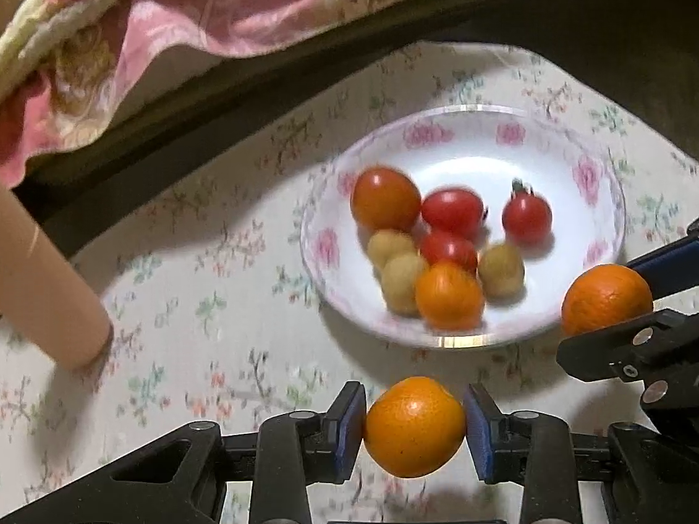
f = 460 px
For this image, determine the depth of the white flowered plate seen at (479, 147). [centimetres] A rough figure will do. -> 30 cm
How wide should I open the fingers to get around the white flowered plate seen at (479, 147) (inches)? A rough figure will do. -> 7 in
